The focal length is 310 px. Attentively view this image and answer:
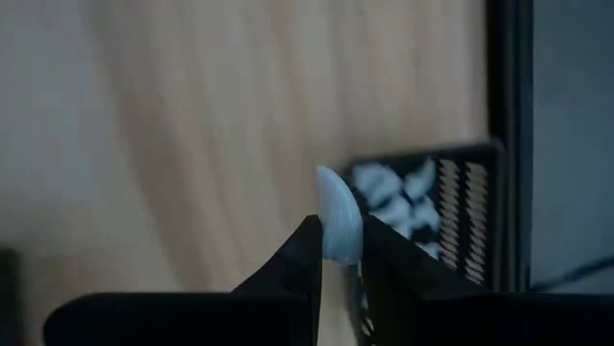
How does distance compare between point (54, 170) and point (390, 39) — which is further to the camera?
point (390, 39)

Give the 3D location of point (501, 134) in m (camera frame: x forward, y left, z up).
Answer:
(0.267, -0.166, 0.034)

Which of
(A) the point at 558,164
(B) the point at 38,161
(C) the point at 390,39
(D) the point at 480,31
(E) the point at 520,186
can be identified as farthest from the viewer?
(A) the point at 558,164

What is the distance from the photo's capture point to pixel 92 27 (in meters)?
0.177

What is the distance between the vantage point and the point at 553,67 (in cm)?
28.0

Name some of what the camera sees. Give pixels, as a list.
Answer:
- black mesh tray (450,192)

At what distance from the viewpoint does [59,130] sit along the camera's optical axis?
181mm

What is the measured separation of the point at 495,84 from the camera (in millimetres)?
259

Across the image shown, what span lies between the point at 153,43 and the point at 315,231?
16.4 cm

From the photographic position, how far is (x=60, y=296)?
0.197m

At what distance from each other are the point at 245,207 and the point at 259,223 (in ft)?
0.054

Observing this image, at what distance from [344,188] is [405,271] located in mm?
44

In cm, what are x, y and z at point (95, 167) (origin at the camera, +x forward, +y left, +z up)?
(19.0, 13.0, 0.4)

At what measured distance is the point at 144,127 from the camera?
194mm

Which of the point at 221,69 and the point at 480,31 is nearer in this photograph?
the point at 221,69

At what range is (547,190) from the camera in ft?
1.005

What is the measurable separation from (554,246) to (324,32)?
0.322m

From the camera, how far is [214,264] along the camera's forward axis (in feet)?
0.733
